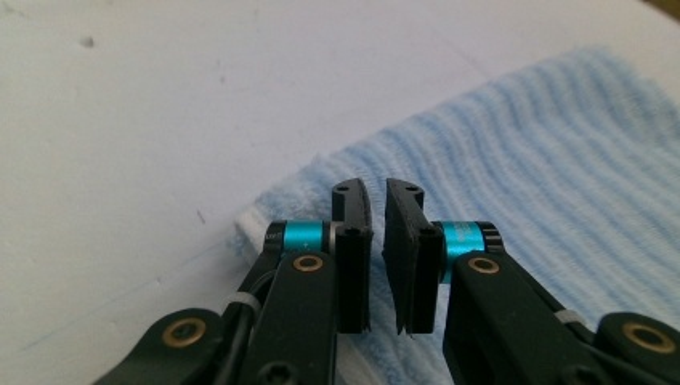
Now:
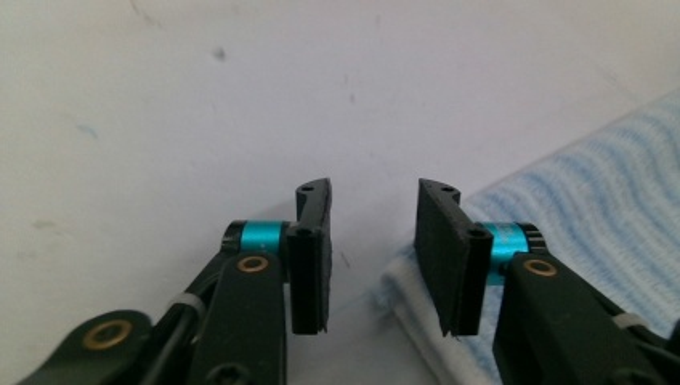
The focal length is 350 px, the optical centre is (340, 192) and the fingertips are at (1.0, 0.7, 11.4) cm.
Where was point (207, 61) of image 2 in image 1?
[74, 49]
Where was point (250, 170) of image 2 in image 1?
[113, 145]
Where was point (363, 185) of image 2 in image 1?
[225, 153]
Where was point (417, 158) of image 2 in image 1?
[283, 129]
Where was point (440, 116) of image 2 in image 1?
[308, 93]
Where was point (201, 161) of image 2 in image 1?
[60, 138]
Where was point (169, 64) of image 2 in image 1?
[30, 52]
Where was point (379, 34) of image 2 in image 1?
[255, 25]
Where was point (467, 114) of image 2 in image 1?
[335, 91]
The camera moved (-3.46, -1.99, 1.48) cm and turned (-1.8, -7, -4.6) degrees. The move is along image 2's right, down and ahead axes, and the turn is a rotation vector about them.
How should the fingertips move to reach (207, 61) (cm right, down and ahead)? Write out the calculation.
Same point in image 1: (74, 49)
Lens distortion: small
Without the rotation = (74, 49) rotated by (1.8, 7, 4.6) degrees = (144, 30)
Disparity in x = 144 - 207 = -63 px
Pixels from centre = 144 - 340 = -196 px
Depth = (focal length * move right - pixels from centre * move ahead) / disparity = (350 * (-3.46) - (-196) * 1.48) / (-63) = (-1211 - (-290.08)) / (-63) = -920.92 / (-63) = 14.6 cm
Right of the camera = (x - centre x) * depth / focal length = (207 - 340) * 14.6 / 350 = -5.5 cm
Down from the camera = (y - centre y) * depth / focal length = (61 - 192) * 14.6 / 350 = -5.5 cm
From the fingertips = (right, down, depth) - fingertips = (-5.5, -5.5, 14.6) - (1.0, 0.7, 11.4) = (-6.5, -6.2, 3.2) cm
If I closed now, would that point be between the fingertips? no
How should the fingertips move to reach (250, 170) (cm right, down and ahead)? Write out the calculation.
Same point in image 1: (113, 145)
Lens distortion: small
Without the rotation = (113, 145) rotated by (1.8, 7, 4.6) degrees = (173, 122)
Disparity in x = 173 - 250 = -77 px
Pixels from centre = 173 - 340 = -167 px
Depth = (focal length * move right - pixels from centre * move ahead) / disparity = (350 * (-3.46) - (-167) * 1.48) / (-77) = (-1211 - (-247.16)) / (-77) = -963.84 / (-77) = 12.5 cm
Right of the camera = (x - centre x) * depth / focal length = (250 - 340) * 12.5 / 350 = -3.2 cm
Down from the camera = (y - centre y) * depth / focal length = (170 - 192) * 12.5 / 350 = -0.8 cm
From the fingertips = (right, down, depth) - fingertips = (-3.2, -0.8, 12.5) - (1.0, 0.7, 11.4) = (-4.2, -1.5, 1.1) cm
If I closed now, would that point be between the fingertips? no
